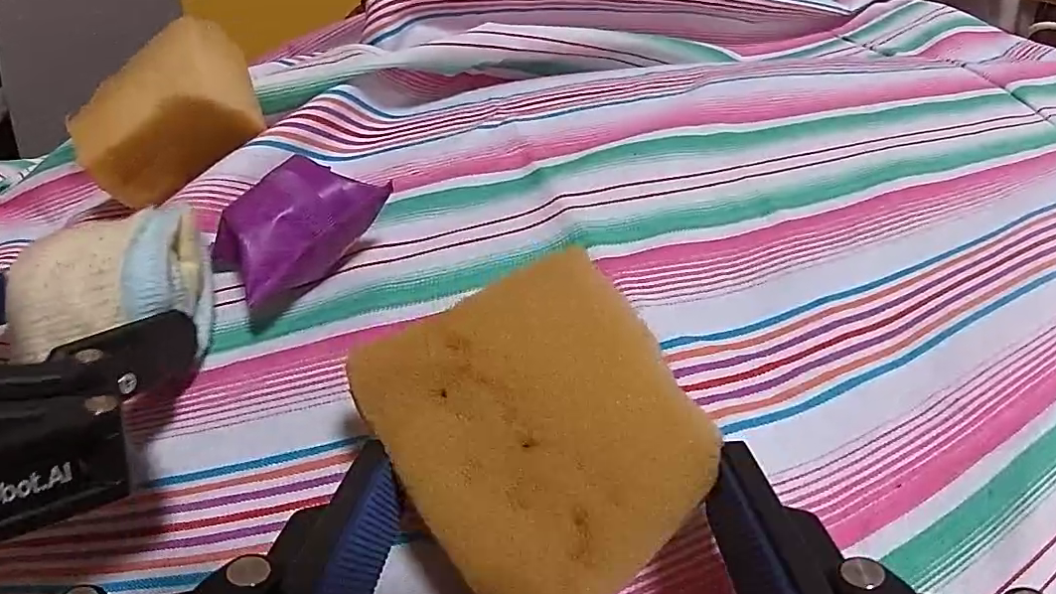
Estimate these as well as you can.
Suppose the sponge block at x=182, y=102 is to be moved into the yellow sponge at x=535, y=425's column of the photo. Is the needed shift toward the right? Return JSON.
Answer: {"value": "yes"}
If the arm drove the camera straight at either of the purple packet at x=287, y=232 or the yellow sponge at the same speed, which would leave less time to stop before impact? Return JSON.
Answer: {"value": "the yellow sponge"}
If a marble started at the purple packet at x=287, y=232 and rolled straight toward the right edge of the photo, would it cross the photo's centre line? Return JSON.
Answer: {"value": "yes"}
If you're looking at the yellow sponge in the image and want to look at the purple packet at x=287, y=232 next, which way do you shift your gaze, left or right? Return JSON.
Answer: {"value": "left"}
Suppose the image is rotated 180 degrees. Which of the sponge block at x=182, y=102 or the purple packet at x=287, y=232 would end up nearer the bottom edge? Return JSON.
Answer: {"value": "the sponge block"}
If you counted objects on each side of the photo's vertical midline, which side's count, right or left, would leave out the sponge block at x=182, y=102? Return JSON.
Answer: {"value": "right"}
